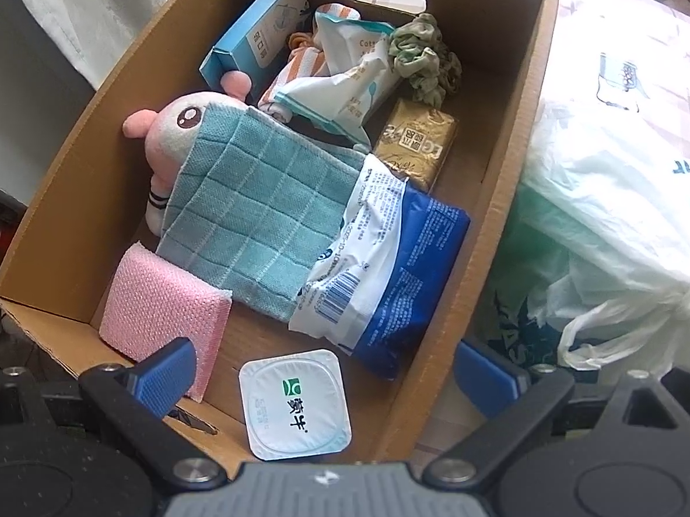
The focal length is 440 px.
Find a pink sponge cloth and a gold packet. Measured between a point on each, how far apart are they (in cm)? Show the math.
Pink sponge cloth: at (163, 310), depth ≈ 31.3 cm
Gold packet: at (417, 141), depth ≈ 34.4 cm
Gap in the image plane ≈ 24.0 cm
Depth gap = 34.4 − 31.3 = 3.1 cm
Straight-line distance = √(gap in the image plane² + depth gap²) = √(24.0² + 3.1²) = 24.2 cm
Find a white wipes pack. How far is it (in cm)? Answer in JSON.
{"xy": [350, 77], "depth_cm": 33.0}
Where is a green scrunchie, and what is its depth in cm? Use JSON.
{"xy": [417, 56], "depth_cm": 32.9}
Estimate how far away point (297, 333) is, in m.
0.336
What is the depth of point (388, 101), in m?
0.374
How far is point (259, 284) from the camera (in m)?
0.340
